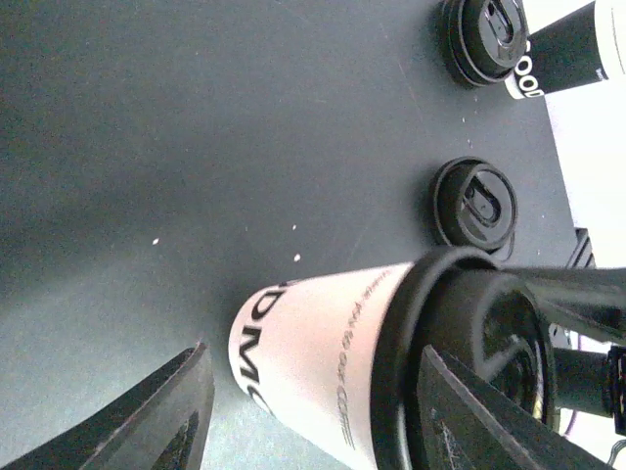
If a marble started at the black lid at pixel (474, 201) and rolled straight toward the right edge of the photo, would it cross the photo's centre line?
no

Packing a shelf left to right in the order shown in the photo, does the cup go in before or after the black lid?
after

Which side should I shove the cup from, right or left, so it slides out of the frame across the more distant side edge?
right

